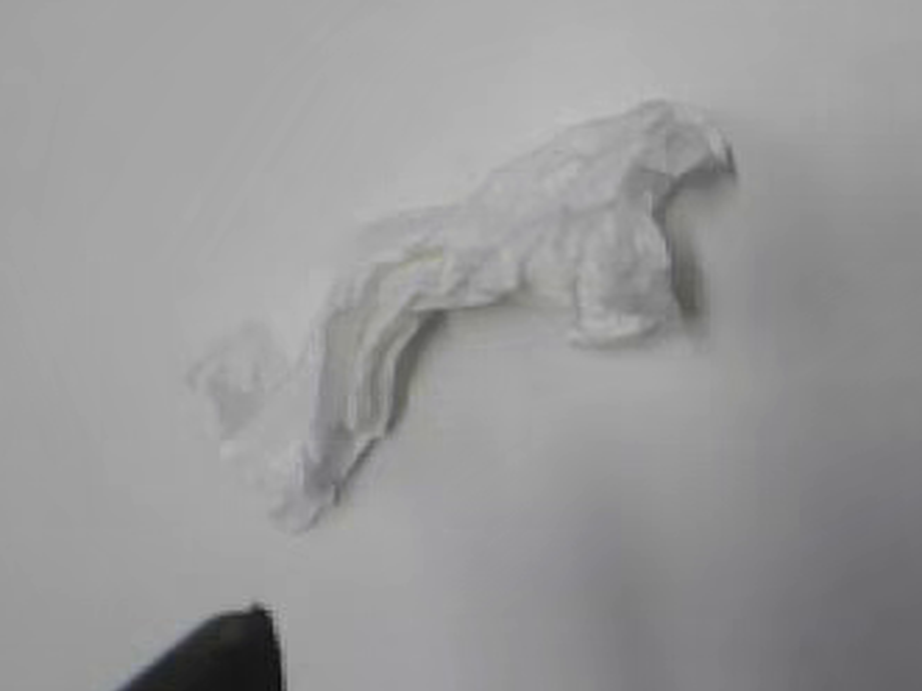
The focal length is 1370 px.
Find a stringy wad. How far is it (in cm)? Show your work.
Pixel: (469, 299)
Endpoints: (224, 439), (731, 158)
Size in pixels = √((731 - 224)² + (439 - 158)²) = 580 px
Actual size ≈ 10.7 cm
Distance from the camera = focal length · actual size / size in pixels = 1370 · 10.7 / 580 = 25.3 cm
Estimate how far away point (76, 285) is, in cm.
26.6
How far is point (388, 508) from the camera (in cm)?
26.2
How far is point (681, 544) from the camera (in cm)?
25.7
